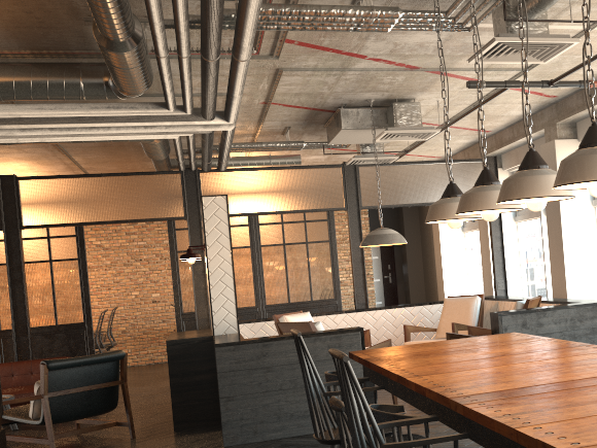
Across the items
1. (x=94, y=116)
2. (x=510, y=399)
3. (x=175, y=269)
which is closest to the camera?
(x=510, y=399)

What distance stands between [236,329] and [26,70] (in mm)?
2808

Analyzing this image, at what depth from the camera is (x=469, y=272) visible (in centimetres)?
1533

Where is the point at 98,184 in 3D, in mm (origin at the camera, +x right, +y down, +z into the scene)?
(-2289, -446, 11333)

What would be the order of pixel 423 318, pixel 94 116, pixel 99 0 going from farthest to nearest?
pixel 423 318, pixel 94 116, pixel 99 0

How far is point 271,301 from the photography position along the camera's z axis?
12.5 m

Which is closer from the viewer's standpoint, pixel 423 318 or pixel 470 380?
pixel 470 380

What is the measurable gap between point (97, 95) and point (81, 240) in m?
5.48

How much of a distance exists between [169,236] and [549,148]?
5.28m

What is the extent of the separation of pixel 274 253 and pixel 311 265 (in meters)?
0.53

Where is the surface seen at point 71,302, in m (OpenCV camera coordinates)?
(-2.81, 1.04, 12.24)

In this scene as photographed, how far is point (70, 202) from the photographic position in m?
11.3

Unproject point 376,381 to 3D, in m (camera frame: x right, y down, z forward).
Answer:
(0.44, 0.91, 4.98)

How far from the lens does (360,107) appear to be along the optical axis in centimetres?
969

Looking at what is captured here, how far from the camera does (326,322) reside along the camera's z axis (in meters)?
10.7

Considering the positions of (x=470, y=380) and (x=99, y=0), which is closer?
(x=470, y=380)

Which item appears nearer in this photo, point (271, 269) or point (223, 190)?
point (223, 190)

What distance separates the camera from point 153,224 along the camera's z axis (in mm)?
16105

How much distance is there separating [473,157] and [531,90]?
166 inches

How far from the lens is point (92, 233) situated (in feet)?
52.5

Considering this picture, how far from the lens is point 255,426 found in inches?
282

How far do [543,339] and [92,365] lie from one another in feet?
14.4

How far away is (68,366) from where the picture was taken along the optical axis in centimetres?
784
